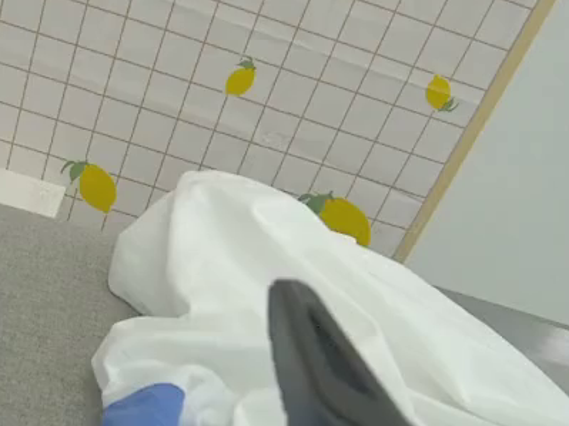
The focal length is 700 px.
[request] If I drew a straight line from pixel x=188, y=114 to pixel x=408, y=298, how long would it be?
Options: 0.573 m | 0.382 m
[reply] 0.573 m
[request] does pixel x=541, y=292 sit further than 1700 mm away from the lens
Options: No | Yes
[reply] No
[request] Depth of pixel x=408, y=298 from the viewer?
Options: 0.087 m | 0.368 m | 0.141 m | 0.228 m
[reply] 0.368 m
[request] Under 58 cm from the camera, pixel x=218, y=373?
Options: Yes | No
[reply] Yes
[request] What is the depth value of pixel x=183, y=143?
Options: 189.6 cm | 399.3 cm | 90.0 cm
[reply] 90.0 cm
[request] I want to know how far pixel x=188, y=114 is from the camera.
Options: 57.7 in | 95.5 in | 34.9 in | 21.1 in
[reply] 34.9 in
